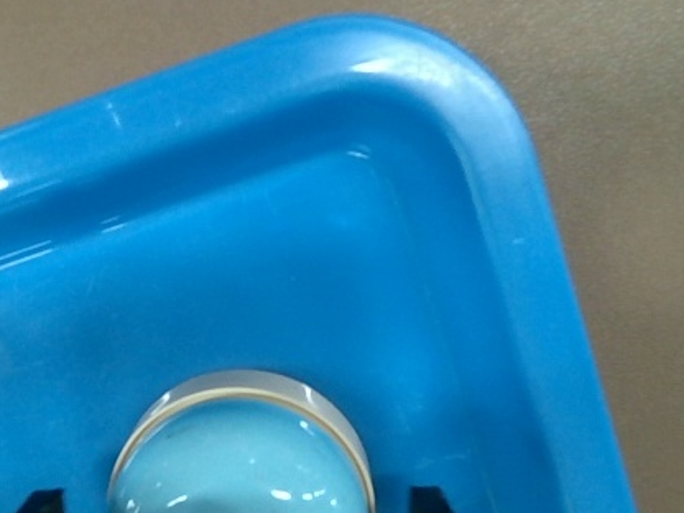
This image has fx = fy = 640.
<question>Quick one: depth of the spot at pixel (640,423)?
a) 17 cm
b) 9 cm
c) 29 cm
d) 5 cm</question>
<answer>a) 17 cm</answer>
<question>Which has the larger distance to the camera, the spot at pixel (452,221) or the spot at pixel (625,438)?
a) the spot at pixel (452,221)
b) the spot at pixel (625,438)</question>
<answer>b) the spot at pixel (625,438)</answer>
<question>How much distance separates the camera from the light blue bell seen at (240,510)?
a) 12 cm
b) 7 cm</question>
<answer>a) 12 cm</answer>
